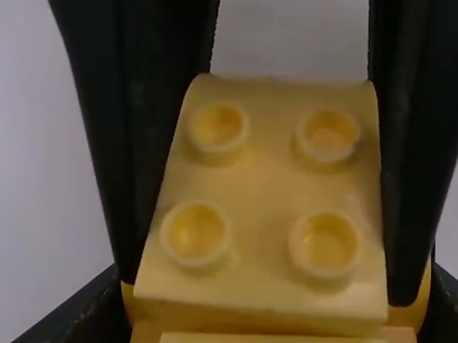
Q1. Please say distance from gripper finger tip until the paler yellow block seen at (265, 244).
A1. roughly 3.7 cm

